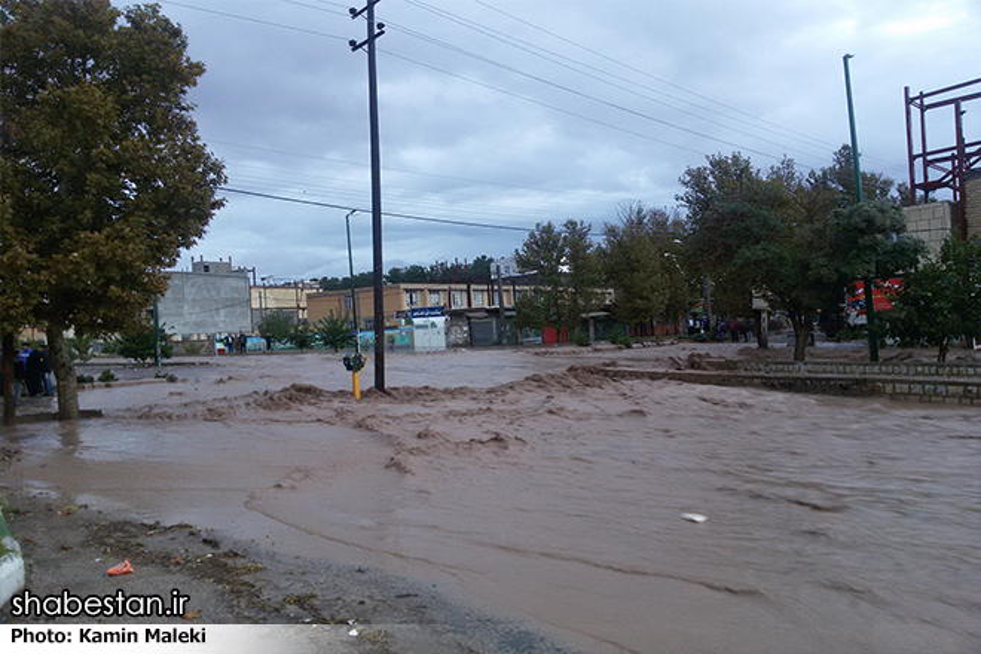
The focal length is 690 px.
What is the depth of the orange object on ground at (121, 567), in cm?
428.5
